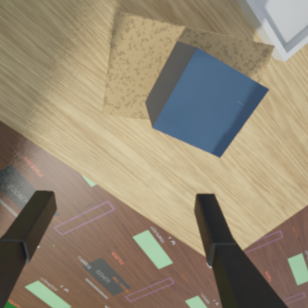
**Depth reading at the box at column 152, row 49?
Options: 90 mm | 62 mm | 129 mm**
129 mm

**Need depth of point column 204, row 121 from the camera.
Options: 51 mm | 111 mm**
111 mm

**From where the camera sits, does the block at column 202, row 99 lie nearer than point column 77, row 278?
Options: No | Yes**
Yes

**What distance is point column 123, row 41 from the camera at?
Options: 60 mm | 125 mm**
125 mm

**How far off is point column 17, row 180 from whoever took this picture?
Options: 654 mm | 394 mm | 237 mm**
237 mm

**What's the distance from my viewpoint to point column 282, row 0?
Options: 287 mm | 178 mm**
178 mm

